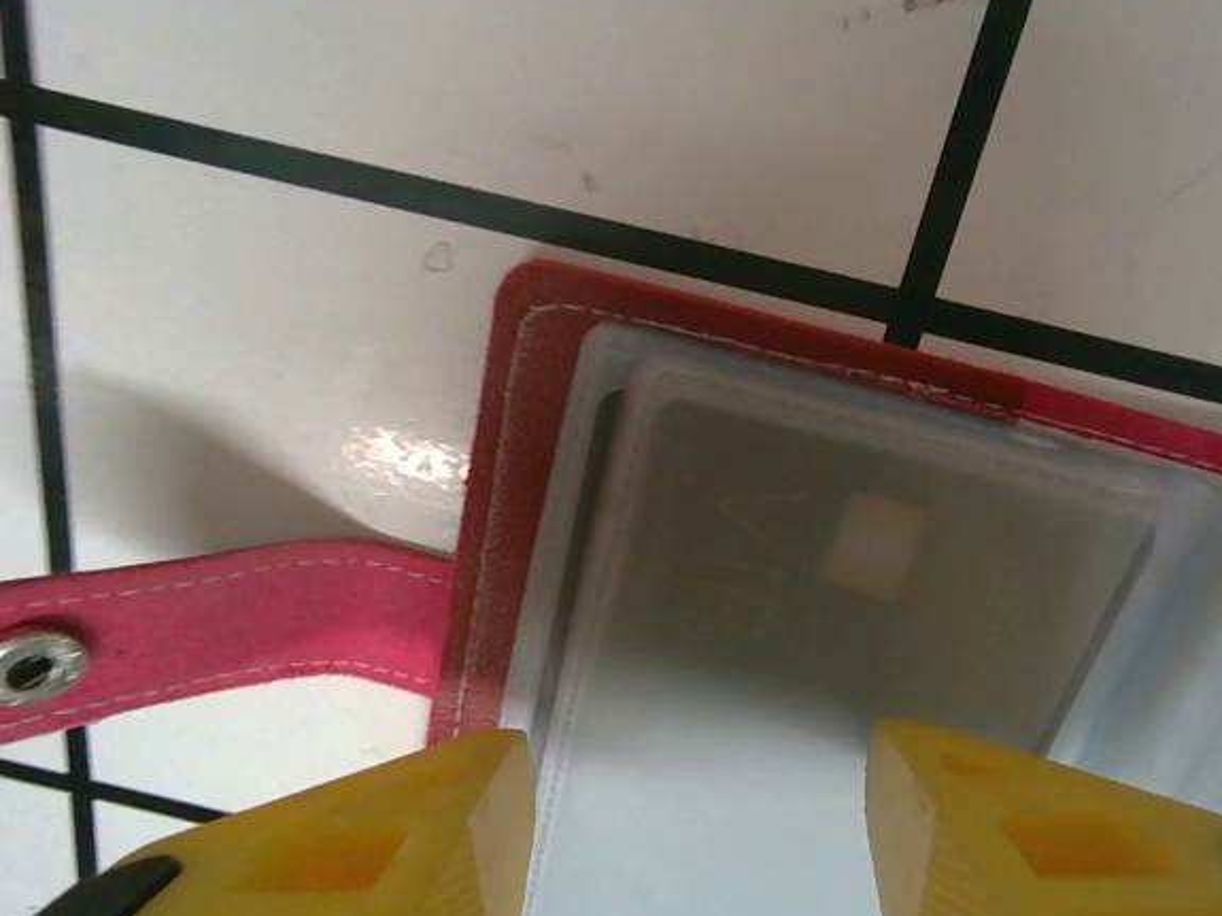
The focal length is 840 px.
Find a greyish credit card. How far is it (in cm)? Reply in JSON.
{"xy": [851, 583], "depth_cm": 9.3}
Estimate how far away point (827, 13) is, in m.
0.081
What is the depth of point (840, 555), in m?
0.092
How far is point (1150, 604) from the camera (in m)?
0.093
